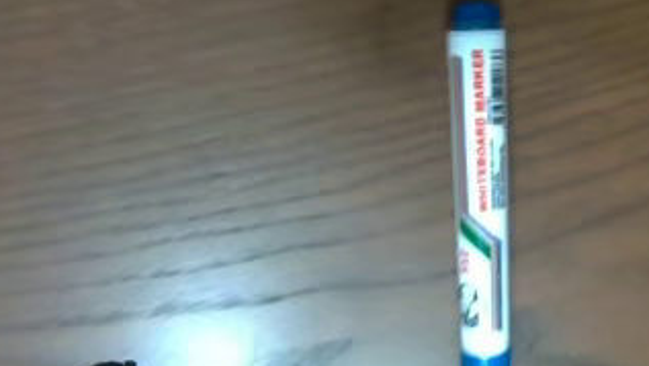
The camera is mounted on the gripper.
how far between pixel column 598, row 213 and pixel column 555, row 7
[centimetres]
approx. 6.4 centimetres
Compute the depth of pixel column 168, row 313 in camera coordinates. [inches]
approx. 8.4 inches
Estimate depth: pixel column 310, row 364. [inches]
approx. 8.4 inches
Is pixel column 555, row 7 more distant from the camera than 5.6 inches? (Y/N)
Y
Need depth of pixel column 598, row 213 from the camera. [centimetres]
approx. 19.4 centimetres
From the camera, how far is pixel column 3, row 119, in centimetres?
approx. 20.5 centimetres
